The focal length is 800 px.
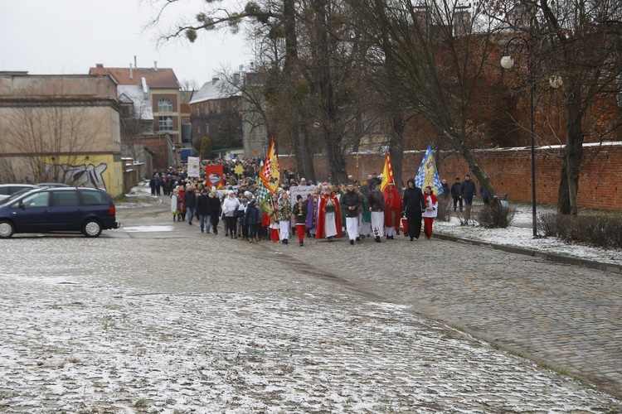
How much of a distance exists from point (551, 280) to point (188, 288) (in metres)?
6.97

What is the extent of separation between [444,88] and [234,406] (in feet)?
83.5

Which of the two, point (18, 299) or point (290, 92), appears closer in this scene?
point (18, 299)

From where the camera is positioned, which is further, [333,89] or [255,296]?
[333,89]

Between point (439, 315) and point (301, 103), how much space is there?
24.6m

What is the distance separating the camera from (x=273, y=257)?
843 inches

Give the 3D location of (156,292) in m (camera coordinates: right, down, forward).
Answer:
(-2.57, 1.43, 13.35)

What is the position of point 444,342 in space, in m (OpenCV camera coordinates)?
(1.69, 1.71, 10.13)

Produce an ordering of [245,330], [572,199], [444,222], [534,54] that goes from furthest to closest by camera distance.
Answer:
[444,222] → [572,199] → [534,54] → [245,330]

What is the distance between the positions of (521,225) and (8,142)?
3426 cm

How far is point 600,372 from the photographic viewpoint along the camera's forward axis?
8781mm

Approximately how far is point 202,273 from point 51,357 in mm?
8224

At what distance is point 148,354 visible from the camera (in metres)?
8.51

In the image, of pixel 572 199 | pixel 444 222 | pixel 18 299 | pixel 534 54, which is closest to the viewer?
pixel 18 299

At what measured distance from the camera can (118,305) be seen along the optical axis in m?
11.8

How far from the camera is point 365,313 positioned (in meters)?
12.1

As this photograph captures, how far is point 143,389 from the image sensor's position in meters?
7.07

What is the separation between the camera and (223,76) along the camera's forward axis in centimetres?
6003

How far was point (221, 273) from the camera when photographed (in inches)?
650

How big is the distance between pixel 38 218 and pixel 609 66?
17.9 metres

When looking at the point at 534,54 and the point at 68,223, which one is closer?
the point at 534,54

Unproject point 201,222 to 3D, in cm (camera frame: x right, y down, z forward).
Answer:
(-421, 59, 3075)

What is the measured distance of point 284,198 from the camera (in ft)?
84.9
